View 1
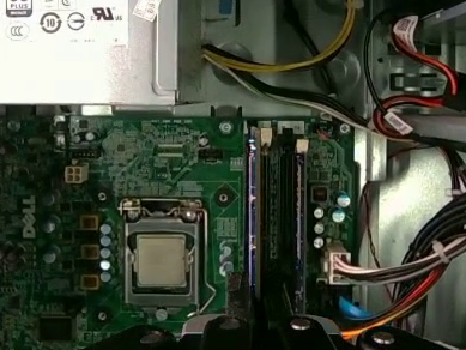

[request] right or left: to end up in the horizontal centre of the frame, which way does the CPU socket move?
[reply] right
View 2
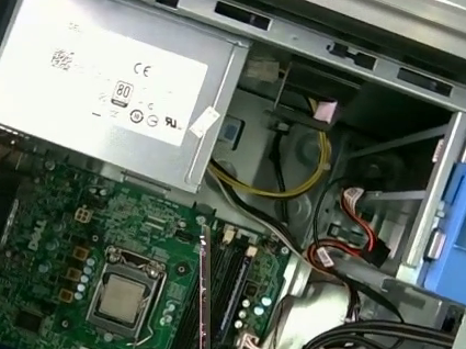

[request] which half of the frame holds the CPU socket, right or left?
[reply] left
